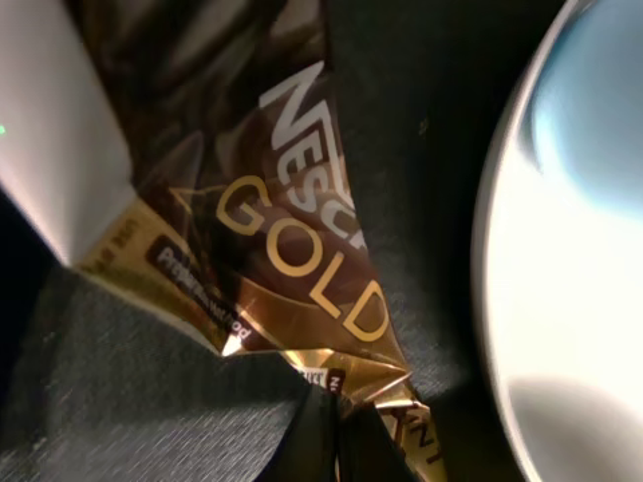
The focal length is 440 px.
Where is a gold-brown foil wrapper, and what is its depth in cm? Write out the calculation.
Pixel: (231, 252)
Edge pixels: (101, 283), (354, 216)
Apparent size = sqrt((354 - 101)**2 + (283 - 216)**2) = 262 px
Physical size ~ 5.5 cm
Depth = focal length * physical size / apparent size = 440 * 5.5 / 262 = 9.2 cm
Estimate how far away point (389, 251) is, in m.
0.107
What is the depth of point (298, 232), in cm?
9.4
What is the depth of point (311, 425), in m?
0.069
